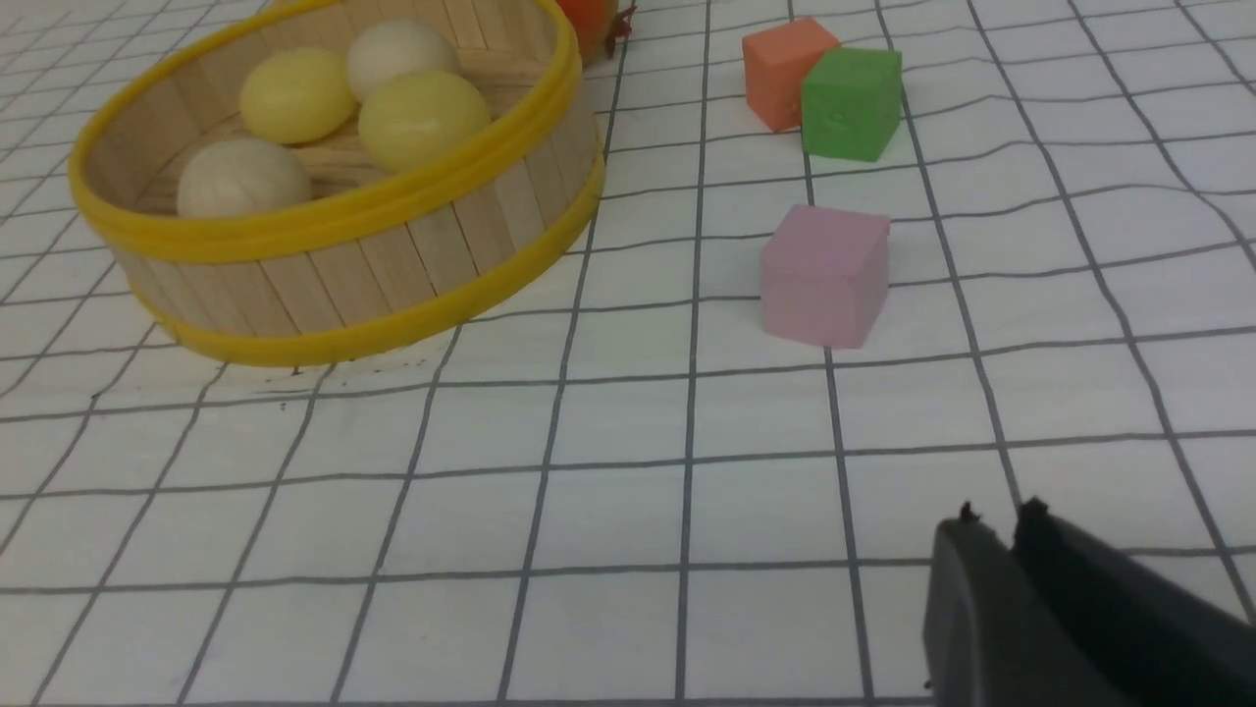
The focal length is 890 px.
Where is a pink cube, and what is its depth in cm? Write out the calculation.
Pixel: (826, 251)
Edges: (814, 344), (833, 209)
Size in the image = √((833 − 814)² + (344 − 209)²) = 136 px
Real size ≈ 4.7 cm
Depth = focal length × real size / size in the image = 890 × 4.7 / 136 = 30.8 cm
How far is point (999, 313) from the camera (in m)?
0.309
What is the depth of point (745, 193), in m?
0.390
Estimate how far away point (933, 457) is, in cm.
27.0
